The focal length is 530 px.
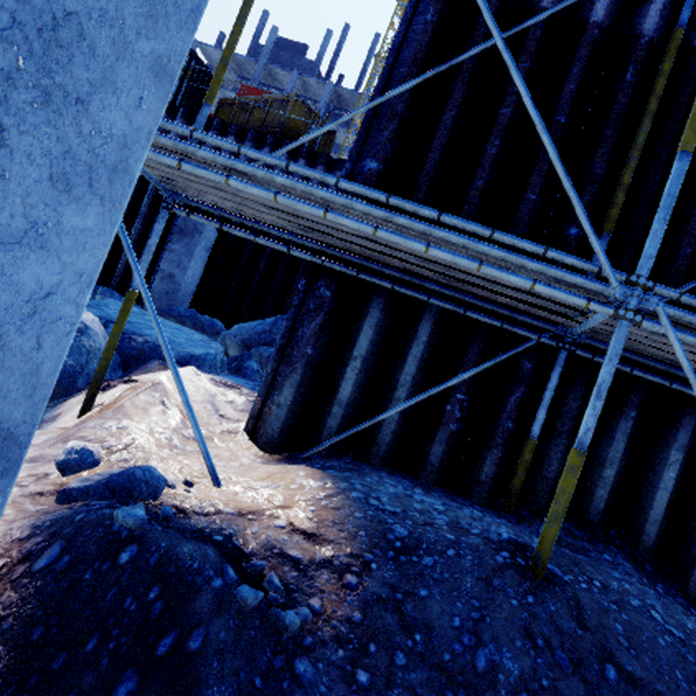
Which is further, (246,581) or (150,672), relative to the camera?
(246,581)

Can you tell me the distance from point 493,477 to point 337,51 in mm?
72376

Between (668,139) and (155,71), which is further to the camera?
(668,139)

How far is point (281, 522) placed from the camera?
9.75 ft

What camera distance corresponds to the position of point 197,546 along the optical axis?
237 cm

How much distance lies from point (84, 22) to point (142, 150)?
0.89 feet

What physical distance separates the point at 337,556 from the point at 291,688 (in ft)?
2.59

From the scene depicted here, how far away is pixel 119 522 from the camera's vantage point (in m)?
2.37

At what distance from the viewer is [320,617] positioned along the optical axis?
2.42 meters

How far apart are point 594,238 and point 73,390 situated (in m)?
5.71

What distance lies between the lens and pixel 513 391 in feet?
15.5

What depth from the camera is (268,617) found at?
2.27 metres

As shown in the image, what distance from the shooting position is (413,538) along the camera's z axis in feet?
10.2

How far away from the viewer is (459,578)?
2.87 metres

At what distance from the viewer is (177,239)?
1157cm

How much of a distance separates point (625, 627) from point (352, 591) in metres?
1.66

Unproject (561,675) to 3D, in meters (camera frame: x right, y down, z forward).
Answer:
(1.07, 1.64, 2.47)

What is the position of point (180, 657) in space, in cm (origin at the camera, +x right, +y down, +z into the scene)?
(-64, 120, 204)

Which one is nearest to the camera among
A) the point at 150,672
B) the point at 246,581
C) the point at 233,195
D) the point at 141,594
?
the point at 150,672

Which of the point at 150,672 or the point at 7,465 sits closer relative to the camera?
the point at 7,465

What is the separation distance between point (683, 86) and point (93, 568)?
19.6ft

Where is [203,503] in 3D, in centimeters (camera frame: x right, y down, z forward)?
(-78, 86, 293)

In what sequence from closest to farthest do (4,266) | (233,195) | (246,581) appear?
(4,266)
(246,581)
(233,195)
